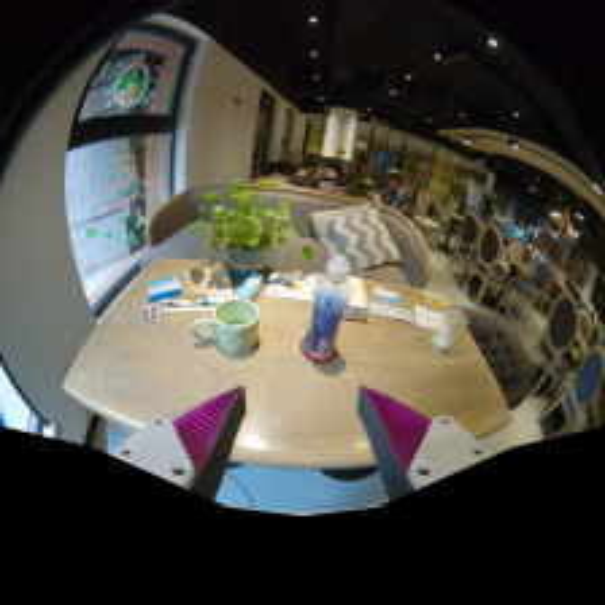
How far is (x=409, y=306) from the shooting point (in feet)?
2.495

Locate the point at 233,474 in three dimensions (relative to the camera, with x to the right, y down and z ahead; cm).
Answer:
(-32.6, 80.1, 83.4)

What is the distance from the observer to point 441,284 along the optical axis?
2740 millimetres

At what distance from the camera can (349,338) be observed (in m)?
0.593

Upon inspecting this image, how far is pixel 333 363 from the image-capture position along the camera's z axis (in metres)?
0.521

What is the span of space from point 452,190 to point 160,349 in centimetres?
767.5

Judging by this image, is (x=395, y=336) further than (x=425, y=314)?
No

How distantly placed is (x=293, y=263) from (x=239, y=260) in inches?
26.18

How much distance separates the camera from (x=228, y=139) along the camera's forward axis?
7.071 ft

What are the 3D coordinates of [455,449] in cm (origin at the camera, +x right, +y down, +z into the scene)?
(6.2, 6.1, 6.6)

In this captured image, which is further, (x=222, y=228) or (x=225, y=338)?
(x=222, y=228)

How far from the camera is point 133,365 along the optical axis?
407 mm

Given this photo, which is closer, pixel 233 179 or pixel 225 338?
pixel 225 338

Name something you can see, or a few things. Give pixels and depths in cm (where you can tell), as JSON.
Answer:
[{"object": "green leafy plant", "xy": [249, 222], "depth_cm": 62.3}, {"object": "light wooden table", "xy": [271, 406], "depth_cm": 41.0}, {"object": "grey zigzag-patterned cushion", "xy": [357, 239], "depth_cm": 143.8}, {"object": "glass", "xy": [446, 336]}, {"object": "pale green mug", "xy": [236, 328]}]

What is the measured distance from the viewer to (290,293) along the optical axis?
0.725m

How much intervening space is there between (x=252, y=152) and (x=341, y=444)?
154.64 inches

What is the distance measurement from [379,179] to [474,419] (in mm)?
6618

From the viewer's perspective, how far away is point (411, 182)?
5551 mm
